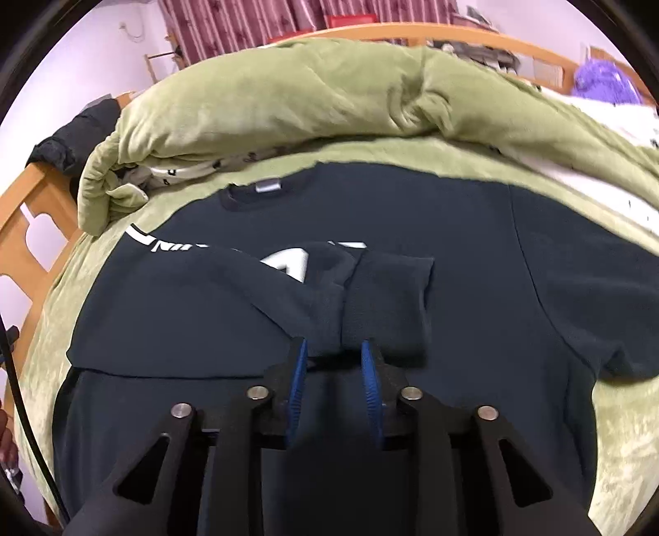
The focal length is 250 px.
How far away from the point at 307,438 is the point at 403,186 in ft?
0.882

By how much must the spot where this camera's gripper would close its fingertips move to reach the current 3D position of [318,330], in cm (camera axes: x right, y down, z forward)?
(-1.2, -0.3, 4.1)

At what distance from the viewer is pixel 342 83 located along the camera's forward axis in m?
0.328

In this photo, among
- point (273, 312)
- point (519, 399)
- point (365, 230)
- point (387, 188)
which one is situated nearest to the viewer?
point (519, 399)

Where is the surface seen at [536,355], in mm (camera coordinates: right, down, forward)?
(139, 51, 129)

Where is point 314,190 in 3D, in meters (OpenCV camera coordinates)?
(-0.026, -0.112, 0.301)

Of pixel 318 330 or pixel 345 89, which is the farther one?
pixel 345 89

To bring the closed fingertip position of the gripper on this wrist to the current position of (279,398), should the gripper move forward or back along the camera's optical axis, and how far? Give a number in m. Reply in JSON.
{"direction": "back", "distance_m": 0.052}

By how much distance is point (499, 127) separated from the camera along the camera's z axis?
263mm

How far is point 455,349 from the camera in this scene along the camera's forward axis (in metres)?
0.153

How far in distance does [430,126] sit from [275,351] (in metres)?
0.423

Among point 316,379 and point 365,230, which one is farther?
point 365,230

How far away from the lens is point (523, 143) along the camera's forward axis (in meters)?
0.255

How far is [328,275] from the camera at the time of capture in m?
0.194

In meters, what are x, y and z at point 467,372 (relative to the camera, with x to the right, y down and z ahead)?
(0.086, 0.059, 0.141)

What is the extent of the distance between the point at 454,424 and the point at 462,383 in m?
0.086

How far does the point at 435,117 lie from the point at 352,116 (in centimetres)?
13.9

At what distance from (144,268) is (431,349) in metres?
0.350

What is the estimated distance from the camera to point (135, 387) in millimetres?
176

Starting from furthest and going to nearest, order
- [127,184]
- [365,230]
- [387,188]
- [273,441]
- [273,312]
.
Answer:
[127,184]
[387,188]
[365,230]
[273,312]
[273,441]

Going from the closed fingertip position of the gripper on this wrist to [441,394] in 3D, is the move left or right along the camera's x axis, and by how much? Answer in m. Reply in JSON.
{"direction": "right", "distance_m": 0.065}

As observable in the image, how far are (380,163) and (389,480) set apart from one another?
345 millimetres

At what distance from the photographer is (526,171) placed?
27.8 centimetres

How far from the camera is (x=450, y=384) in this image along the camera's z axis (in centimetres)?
13.9

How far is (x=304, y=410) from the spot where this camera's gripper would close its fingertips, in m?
0.056

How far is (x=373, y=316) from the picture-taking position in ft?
0.542

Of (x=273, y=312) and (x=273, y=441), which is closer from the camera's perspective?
(x=273, y=441)
